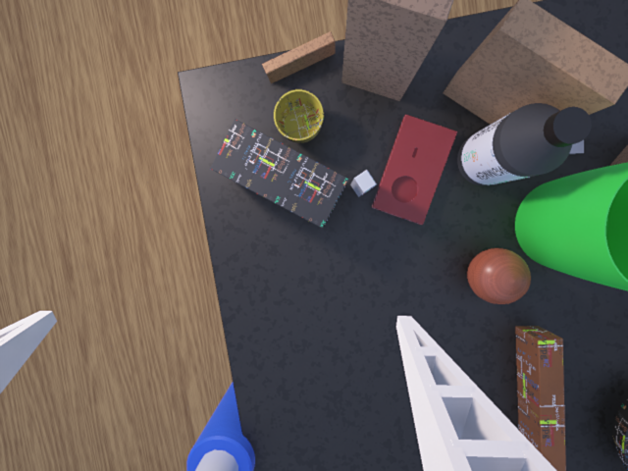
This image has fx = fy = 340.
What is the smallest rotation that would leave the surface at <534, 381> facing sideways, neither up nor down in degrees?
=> 1°
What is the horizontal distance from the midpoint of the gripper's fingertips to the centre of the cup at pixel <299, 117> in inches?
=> 6 in
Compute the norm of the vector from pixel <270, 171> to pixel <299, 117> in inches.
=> 4 in
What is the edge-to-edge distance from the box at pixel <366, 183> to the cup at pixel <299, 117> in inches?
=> 3 in
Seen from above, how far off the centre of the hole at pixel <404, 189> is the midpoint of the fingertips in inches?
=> 6 in
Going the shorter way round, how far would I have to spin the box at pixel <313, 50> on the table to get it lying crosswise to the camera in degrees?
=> 24°
